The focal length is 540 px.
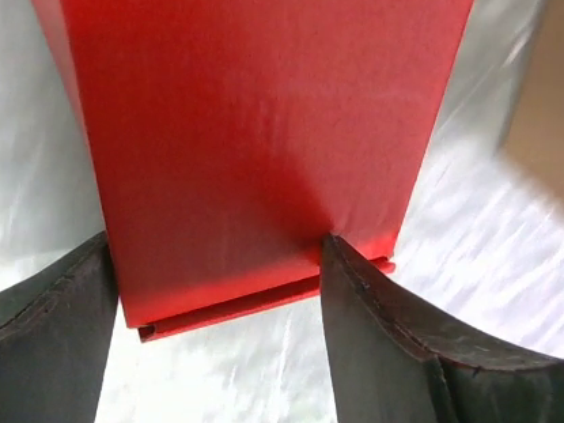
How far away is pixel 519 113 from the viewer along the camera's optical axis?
177mm

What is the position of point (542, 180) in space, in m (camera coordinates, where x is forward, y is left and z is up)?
(0.177, -0.083, 0.010)

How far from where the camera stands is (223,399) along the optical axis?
23.8cm

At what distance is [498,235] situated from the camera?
235 millimetres

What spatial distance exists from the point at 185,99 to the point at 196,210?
0.098ft

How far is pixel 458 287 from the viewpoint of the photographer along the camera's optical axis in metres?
0.253

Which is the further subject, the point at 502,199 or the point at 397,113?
the point at 502,199

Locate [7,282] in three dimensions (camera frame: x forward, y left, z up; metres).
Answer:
(0.145, 0.077, -0.020)

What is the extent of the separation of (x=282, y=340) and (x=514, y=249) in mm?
113

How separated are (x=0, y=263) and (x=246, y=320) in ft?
0.307

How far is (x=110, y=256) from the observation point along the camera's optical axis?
12.7 centimetres

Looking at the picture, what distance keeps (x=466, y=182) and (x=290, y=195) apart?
3.88 inches

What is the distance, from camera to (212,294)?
144 millimetres

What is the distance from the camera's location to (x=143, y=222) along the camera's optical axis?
0.371ft

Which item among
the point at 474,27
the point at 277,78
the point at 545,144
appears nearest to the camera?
the point at 277,78

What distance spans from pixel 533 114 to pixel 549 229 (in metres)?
0.096

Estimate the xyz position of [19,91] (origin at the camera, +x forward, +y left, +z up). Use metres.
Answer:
(0.110, 0.057, 0.026)

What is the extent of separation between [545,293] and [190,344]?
19.9 centimetres

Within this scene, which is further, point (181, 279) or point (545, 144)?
point (545, 144)

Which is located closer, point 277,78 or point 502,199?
point 277,78

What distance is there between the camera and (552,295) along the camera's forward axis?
304mm

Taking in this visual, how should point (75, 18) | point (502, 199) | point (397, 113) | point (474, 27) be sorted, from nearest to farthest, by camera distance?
point (75, 18) → point (397, 113) → point (474, 27) → point (502, 199)

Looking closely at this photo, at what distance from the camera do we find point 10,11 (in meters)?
0.099
